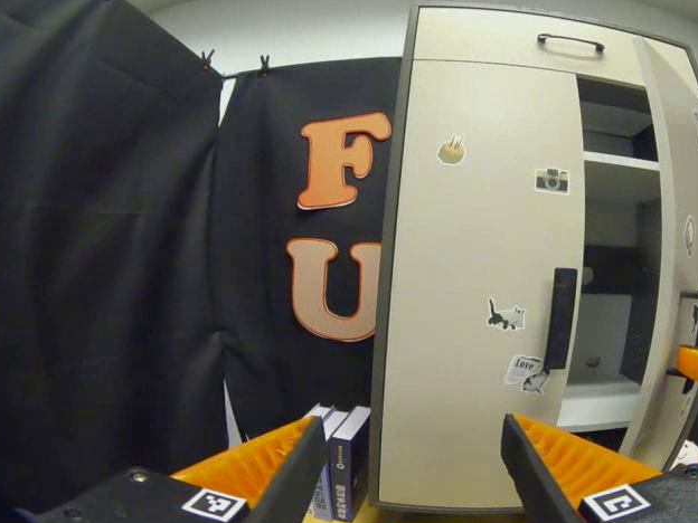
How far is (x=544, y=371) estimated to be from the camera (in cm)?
41.7

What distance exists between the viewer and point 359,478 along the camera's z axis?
1.875ft

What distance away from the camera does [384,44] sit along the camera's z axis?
1.07 meters

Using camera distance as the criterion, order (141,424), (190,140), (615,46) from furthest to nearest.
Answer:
(190,140) → (141,424) → (615,46)

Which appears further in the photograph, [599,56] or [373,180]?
[373,180]

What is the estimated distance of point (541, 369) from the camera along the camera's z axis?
41.8 cm

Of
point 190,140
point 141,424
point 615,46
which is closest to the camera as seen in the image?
point 615,46

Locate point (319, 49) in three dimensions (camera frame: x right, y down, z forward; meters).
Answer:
(-0.154, -0.903, 1.140)

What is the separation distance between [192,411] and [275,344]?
395 millimetres

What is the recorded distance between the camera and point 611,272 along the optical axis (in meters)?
0.65

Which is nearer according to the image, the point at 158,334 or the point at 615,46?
the point at 615,46

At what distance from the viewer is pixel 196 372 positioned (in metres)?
1.03

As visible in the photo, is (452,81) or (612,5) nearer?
(452,81)

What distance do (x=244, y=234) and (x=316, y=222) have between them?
256 mm

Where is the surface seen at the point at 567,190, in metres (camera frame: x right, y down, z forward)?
(0.293, -0.109, 0.410)

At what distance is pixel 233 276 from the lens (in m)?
1.14

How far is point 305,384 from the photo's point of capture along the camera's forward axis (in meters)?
1.12

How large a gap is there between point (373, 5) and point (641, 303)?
1506mm

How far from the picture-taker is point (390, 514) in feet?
1.79

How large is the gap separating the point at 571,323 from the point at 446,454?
0.961ft

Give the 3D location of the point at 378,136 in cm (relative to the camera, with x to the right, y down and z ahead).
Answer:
(7.9, -42.7, 102.0)

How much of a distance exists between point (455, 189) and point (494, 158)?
76 millimetres

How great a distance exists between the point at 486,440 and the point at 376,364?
0.702 ft
